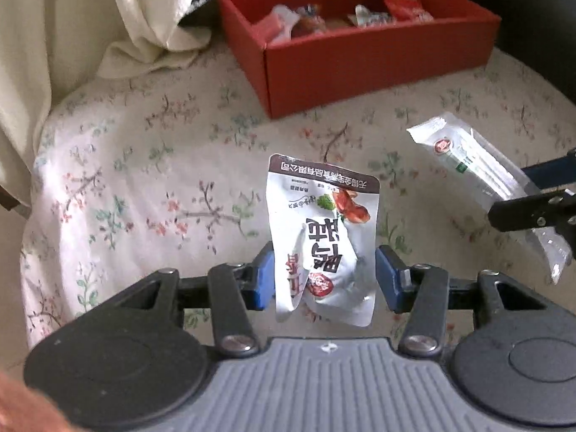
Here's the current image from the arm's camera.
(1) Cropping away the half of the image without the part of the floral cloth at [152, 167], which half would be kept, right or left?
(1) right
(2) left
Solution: (2) left
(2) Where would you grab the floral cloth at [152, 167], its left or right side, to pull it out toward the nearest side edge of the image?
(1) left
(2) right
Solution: (1) left
